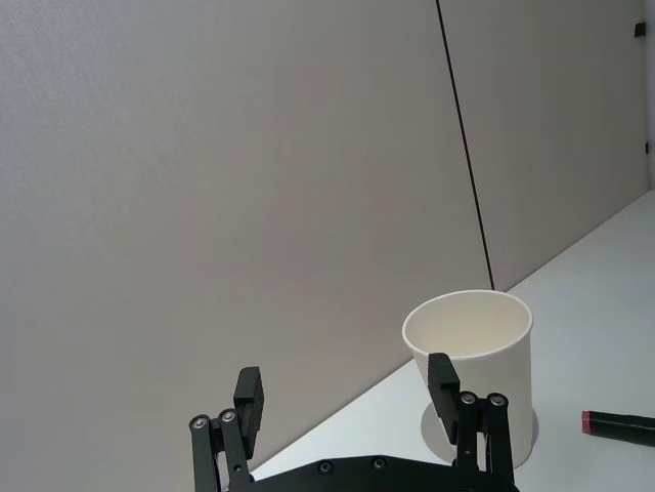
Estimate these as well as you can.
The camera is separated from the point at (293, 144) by 34 centimetres.
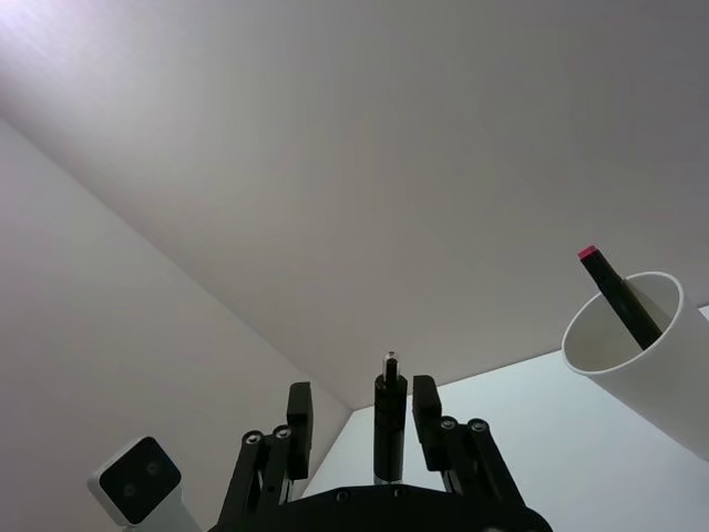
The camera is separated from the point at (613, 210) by 37 centimetres.
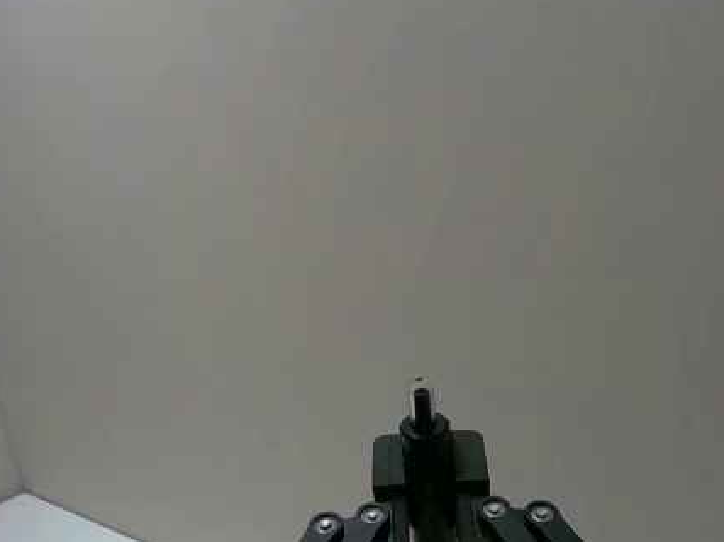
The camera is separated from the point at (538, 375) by 34 centimetres.
